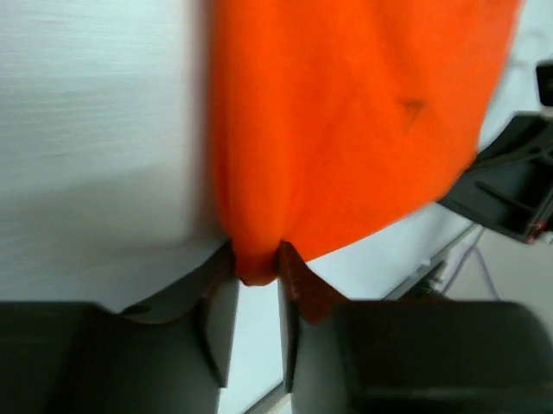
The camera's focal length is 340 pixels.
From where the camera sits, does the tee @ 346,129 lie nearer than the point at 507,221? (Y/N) Y
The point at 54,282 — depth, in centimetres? It's 10.0 centimetres away.
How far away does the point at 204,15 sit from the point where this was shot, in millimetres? Roughly 92 millimetres.
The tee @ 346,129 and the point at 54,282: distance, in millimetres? I get 131 millimetres.
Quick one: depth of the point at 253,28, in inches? About 3.9 inches from the camera.
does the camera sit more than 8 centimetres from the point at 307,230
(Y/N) Y
